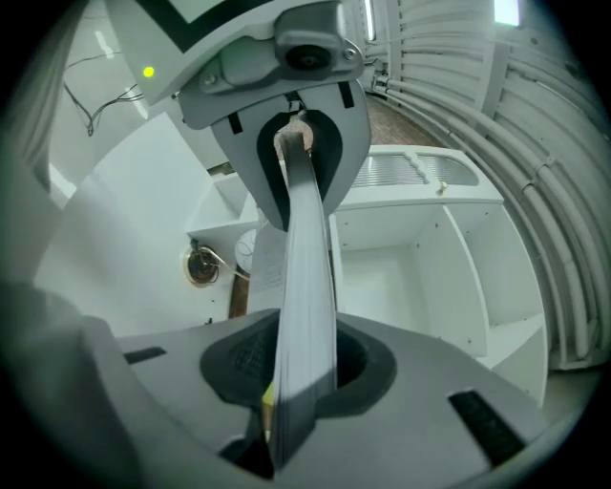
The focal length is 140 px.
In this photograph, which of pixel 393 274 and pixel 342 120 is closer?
pixel 342 120

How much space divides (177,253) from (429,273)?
833mm

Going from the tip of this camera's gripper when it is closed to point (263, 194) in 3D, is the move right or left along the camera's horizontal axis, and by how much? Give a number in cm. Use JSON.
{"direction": "left", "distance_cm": 2.1}

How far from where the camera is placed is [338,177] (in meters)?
0.09

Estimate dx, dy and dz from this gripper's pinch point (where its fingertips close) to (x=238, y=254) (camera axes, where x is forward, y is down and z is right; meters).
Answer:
(0.250, -0.016, -0.164)

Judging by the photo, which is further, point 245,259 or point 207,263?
point 207,263

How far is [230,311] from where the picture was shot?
56.2 centimetres

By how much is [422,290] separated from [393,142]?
124.2cm

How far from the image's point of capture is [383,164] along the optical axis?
0.40m

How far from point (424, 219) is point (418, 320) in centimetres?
32.9

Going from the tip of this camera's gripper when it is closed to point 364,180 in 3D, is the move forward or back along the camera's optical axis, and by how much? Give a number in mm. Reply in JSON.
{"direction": "forward", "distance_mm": 266}

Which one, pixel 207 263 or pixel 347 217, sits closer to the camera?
pixel 347 217

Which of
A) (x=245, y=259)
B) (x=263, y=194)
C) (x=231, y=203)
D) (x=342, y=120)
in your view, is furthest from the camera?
(x=231, y=203)

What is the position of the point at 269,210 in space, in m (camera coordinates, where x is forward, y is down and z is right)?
(0.104, -0.022, -0.025)

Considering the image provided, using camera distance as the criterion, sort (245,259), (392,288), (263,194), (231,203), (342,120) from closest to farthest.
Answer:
(342,120) < (263,194) < (245,259) < (392,288) < (231,203)

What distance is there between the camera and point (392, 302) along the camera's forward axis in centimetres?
41.8

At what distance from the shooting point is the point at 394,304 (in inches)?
16.27

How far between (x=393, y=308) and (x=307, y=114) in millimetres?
541

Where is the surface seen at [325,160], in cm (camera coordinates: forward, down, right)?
(9.5, -5.7, 1.5)

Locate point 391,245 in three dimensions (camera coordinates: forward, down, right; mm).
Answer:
(510, 22, 343)

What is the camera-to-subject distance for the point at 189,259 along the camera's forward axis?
0.42 meters

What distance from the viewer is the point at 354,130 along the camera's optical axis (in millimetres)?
69

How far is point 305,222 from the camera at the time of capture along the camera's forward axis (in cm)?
7.7

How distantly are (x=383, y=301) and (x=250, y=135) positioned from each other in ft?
1.76

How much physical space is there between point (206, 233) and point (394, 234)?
25.14 inches

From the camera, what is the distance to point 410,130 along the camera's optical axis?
1.10 m

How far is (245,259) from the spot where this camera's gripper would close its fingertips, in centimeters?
27.4
